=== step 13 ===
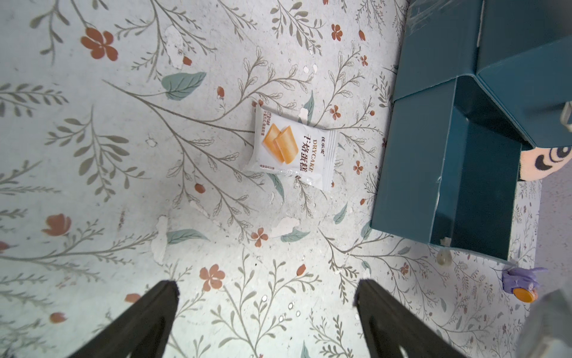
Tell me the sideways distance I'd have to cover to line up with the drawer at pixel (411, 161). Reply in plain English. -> Just about 6 inches to the right.
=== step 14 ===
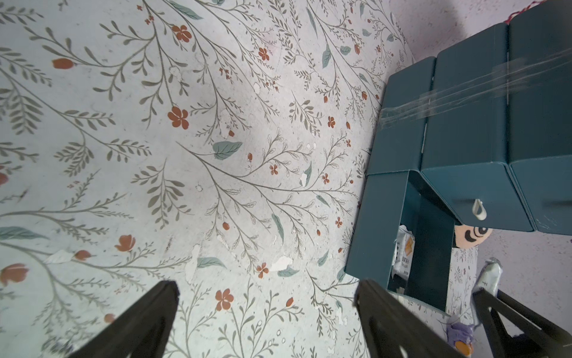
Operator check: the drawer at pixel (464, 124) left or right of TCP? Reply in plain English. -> Right.
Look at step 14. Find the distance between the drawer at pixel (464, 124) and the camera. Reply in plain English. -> It's 9 inches away.
